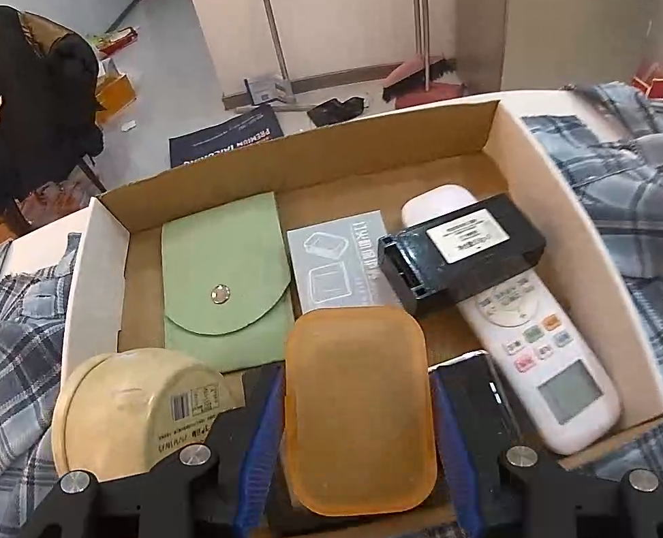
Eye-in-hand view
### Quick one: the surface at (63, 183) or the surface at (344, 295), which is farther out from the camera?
The surface at (63, 183)

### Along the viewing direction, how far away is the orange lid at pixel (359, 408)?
11.4 centimeters

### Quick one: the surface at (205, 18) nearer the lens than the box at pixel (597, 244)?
Nope

